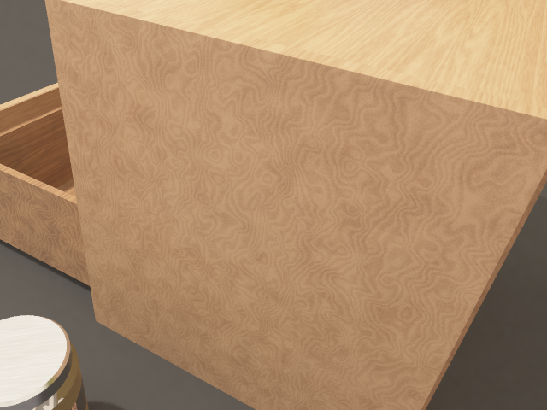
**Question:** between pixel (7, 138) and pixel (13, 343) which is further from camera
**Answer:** pixel (7, 138)

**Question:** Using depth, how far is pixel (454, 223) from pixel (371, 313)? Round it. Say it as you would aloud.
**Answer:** nine centimetres

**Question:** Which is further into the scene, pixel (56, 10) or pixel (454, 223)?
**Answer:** pixel (56, 10)

